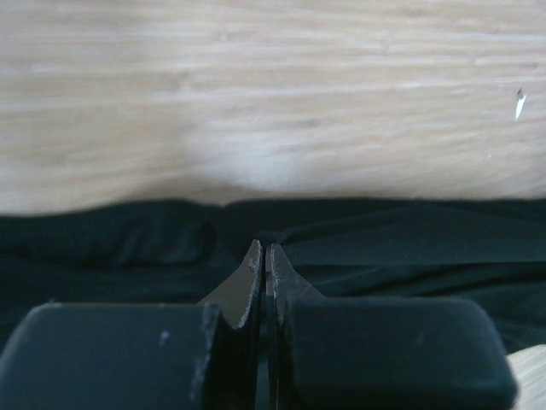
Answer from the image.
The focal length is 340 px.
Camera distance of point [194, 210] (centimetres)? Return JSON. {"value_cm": 20.9}
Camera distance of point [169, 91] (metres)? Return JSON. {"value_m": 0.190}
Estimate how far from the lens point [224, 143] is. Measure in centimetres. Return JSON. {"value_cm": 20.9}
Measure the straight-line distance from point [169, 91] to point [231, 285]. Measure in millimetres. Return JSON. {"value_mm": 139}
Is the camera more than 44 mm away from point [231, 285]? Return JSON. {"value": true}
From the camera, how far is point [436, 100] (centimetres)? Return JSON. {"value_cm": 27.0}
